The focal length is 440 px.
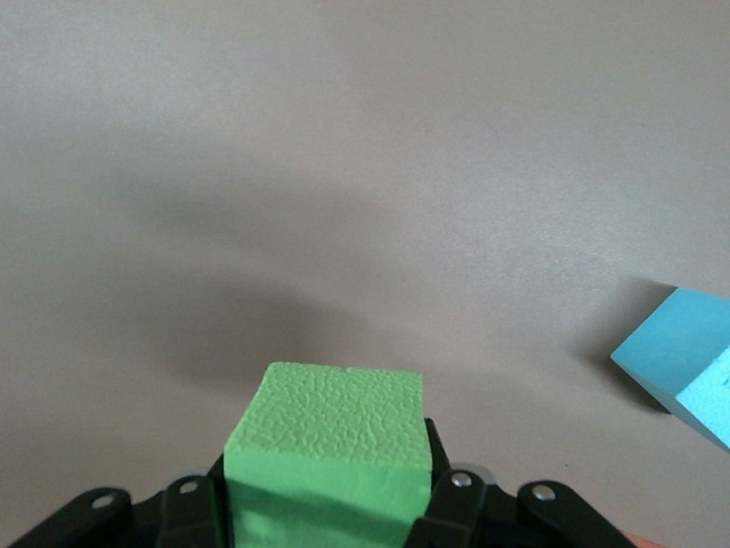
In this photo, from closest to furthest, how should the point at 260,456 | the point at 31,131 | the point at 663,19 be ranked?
the point at 260,456
the point at 663,19
the point at 31,131

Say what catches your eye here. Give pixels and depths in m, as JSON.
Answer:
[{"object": "green block", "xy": [329, 457], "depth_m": 0.119}]

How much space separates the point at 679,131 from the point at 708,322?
11.0cm

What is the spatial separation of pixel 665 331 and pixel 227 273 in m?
0.259

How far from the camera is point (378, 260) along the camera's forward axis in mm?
269

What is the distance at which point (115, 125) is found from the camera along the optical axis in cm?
26.4

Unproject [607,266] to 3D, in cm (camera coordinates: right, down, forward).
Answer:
(14.5, -0.6, 26.5)

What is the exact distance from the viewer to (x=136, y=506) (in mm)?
113

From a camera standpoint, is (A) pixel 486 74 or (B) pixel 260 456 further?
(A) pixel 486 74

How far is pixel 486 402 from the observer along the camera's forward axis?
0.914ft

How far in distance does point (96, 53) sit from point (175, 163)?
7.8 cm

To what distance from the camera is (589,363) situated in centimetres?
27.3

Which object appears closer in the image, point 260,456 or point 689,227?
point 260,456

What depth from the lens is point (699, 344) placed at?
225 millimetres

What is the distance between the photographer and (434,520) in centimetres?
9.2

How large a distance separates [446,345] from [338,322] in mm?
69

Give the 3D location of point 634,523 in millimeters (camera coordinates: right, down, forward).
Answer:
(175, 162, 286)

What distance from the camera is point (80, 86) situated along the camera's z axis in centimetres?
26.1
